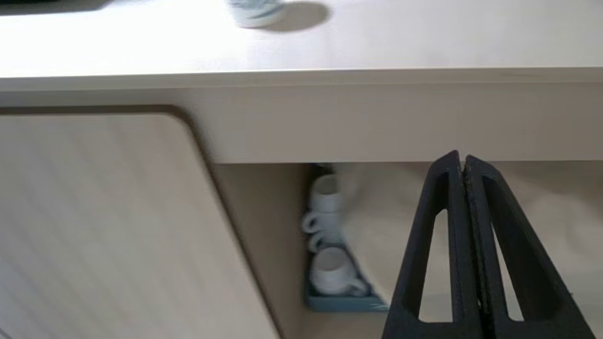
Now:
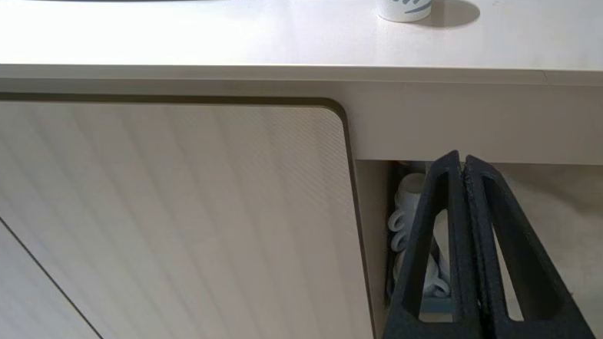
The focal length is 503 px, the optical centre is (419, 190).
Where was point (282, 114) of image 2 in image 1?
[126, 122]
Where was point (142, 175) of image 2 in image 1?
[11, 185]
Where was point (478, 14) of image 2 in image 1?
[331, 17]
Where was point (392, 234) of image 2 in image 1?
[309, 235]
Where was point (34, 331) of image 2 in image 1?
out of view
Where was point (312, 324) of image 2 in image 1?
[215, 327]
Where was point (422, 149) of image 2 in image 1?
[275, 152]
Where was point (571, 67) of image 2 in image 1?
[395, 66]
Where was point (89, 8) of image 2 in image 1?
out of view
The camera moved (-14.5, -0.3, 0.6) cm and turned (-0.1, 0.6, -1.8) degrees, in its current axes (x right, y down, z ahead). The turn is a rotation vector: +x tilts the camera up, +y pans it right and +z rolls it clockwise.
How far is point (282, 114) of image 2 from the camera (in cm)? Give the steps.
Same point in image 1: (126, 122)
Lens distortion: small
Without the rotation = (126, 122) rotated by (0.1, -0.6, 1.8) degrees = (121, 111)
Parallax in x = 121 - 282 = -161 px
Pixels from centre = 121 - 419 = -298 px
Depth = (focal length * move right - pixels from centre * move ahead) / parallax = (503 * (-14.5) - (-298) * 0.6) / (-161) = (-7293.5 - (-178.8)) / (-161) = -7114.7 / (-161) = 44.2 cm
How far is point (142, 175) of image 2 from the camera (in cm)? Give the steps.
Same point in image 1: (11, 185)
Lens distortion: small
Without the rotation = (11, 185) rotated by (0.1, -0.6, 1.8) degrees = (3, 171)
Parallax in x = 3 - 142 = -139 px
Pixels from centre = 3 - 419 = -416 px
Depth = (focal length * move right - pixels from centre * move ahead) / parallax = (503 * (-14.5) - (-416) * 0.6) / (-139) = (-7293.5 - (-249.6)) / (-139) = -7043.9 / (-139) = 50.7 cm
